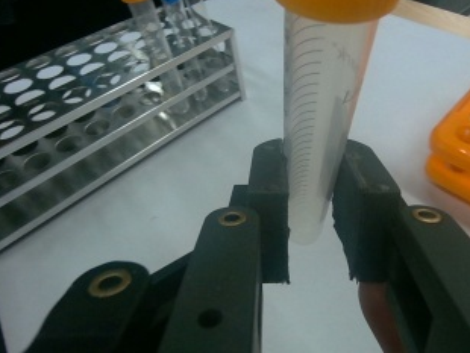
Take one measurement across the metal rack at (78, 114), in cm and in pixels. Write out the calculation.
Actual size ≈ 11.5 cm
Edges: (44, 55), (120, 172)
Apparent size = √((120 - 44)² + (172 - 55)²) = 140 px
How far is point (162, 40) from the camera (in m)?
0.25
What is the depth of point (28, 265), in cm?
22.4
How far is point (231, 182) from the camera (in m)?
0.26
